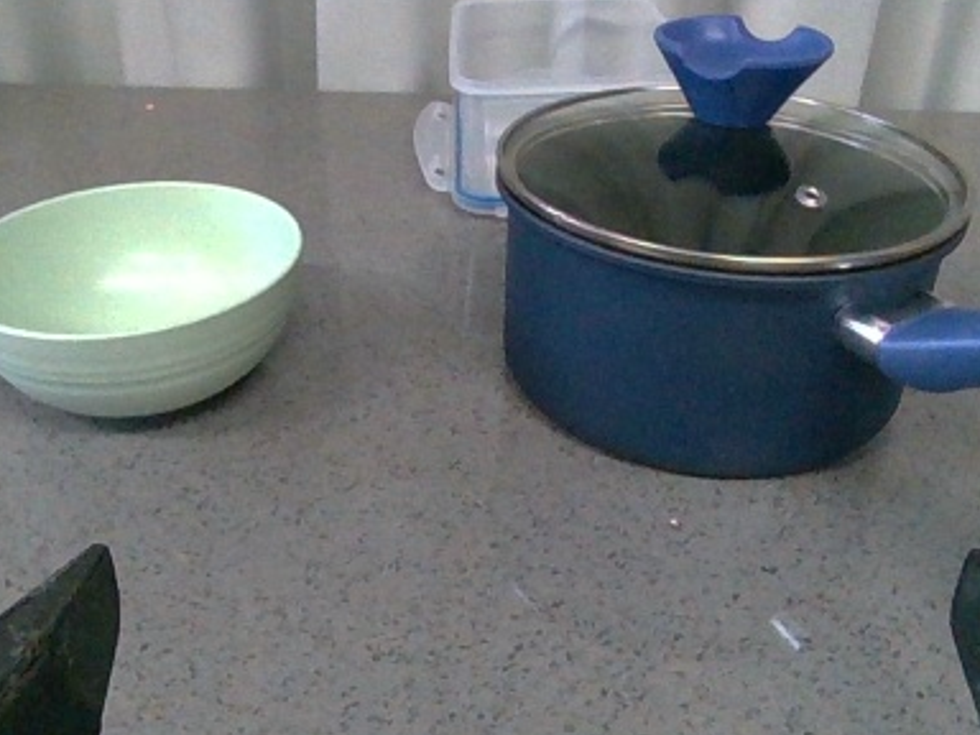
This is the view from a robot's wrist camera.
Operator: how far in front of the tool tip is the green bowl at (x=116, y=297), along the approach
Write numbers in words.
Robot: three hundred twenty-two millimetres
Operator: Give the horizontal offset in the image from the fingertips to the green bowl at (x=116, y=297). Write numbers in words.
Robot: left by one hundred forty-eight millimetres
